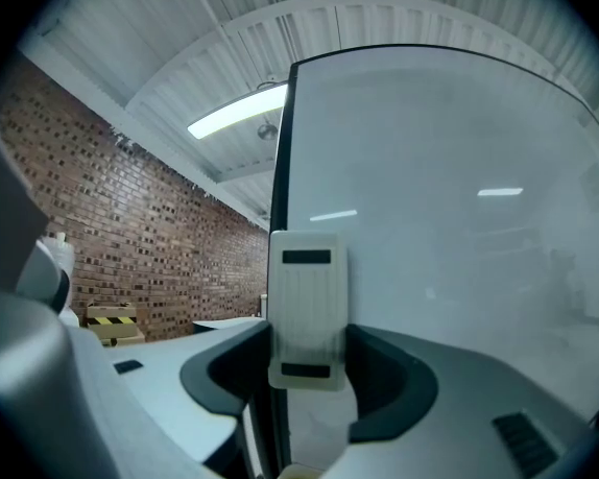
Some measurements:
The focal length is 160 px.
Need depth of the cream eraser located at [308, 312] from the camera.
Estimated at 0.087 m.

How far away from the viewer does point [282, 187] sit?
That's 0.165 m.

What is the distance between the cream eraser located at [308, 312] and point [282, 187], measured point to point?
About 0.128 m.

